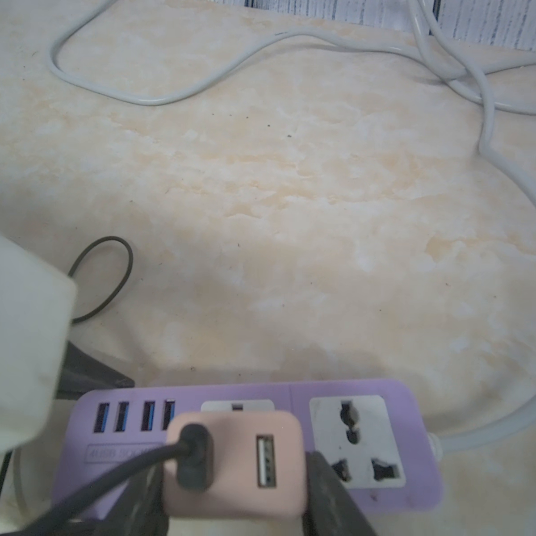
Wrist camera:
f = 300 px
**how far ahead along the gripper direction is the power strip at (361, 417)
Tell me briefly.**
About 22 mm.

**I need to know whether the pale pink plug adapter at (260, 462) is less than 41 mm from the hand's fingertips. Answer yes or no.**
Yes

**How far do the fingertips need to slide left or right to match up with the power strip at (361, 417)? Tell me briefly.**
Just about 50 mm to the right.

